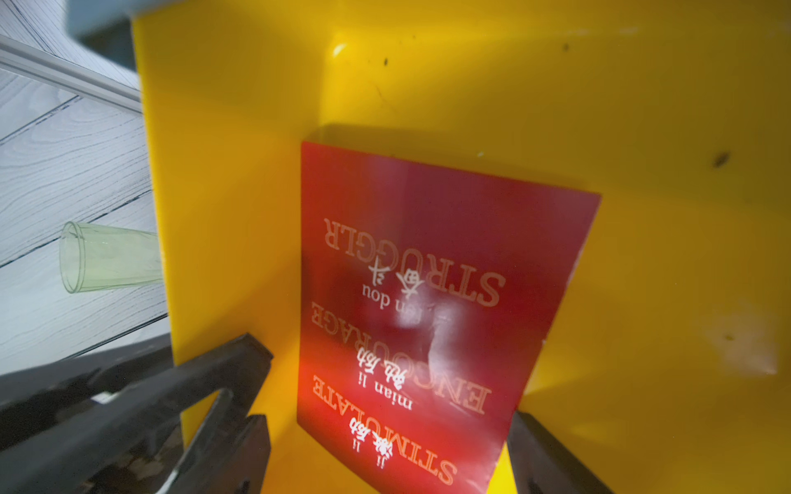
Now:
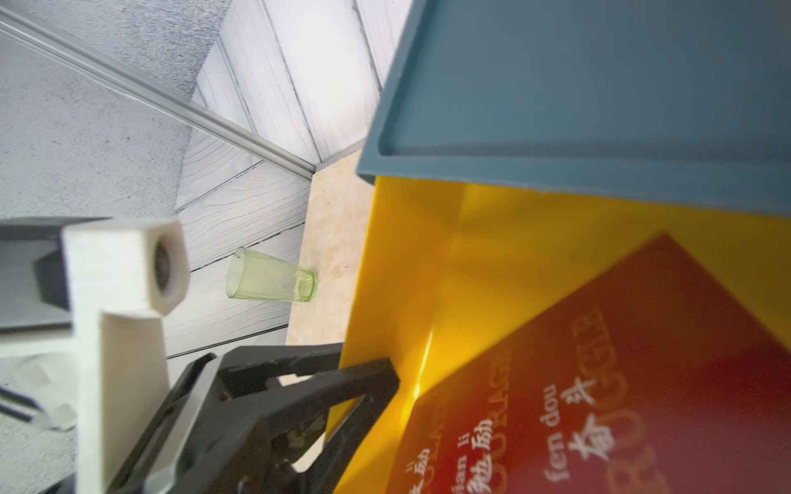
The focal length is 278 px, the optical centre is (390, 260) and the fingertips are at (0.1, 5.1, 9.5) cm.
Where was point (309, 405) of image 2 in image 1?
[111, 436]
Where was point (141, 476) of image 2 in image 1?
out of view
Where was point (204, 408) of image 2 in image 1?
out of view
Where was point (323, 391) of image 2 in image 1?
[135, 410]
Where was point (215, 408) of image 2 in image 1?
out of view
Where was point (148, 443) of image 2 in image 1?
out of view
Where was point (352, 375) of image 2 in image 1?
[187, 374]
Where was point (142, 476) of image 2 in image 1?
out of view
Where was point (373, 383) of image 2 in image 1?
[226, 374]
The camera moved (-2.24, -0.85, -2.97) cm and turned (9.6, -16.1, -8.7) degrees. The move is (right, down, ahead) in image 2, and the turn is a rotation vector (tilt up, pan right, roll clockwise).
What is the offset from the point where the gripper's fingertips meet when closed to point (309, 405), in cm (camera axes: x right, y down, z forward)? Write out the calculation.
In image 1: (111, 436)
Lens distortion: small
Corrected for the turn = (111, 436) rotated by (-9.6, 16.1, 8.7) degrees = (196, 424)
Shift in x = 196 - 309 = -113 px
Pixels from centre = 196 - 390 = -194 px
Depth = (focal length · move right - pixels from centre · move ahead) / shift = (278 · (-2.24) - (-194) · (-2.97)) / (-113) = (-622.72 - 576.18) / (-113) = -1198.9 / (-113) = 10.6 cm
Right of the camera ≈ -3.1 cm
Down from the camera ≈ 5.1 cm
Offset = (right, down, depth) - fingertips = (-3.1, 5.1, 10.6) - (0.1, 5.1, 9.5) = (-3.2, 0.0, 1.1) cm
Is that point where the fingertips would close? maybe
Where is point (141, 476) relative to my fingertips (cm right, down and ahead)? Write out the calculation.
In image 1: out of view, so can't triangulate
Depth ≈ 8.5 cm
Right of the camera ≈ -7.7 cm
Down from the camera ≈ 6.1 cm
Offset = (right, down, depth) - fingertips = (-7.7, 6.1, 8.5) - (0.1, 5.1, 9.5) = (-7.8, 1.0, -1.0) cm
Is that point where the fingertips would close? no
